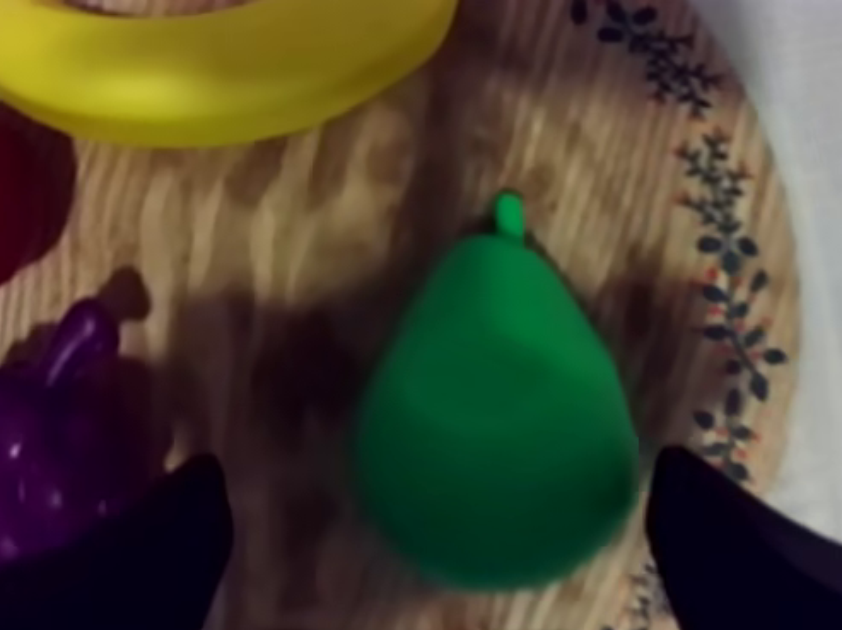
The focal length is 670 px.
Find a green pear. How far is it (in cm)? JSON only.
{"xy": [497, 419], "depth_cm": 12.8}
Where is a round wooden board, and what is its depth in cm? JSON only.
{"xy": [284, 222], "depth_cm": 16.6}
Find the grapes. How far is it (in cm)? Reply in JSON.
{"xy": [29, 443], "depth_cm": 12.3}
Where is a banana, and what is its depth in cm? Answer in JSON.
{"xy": [198, 69], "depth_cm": 12.8}
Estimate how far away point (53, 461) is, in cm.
12.4
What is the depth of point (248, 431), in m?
0.173
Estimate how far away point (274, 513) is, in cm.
17.7
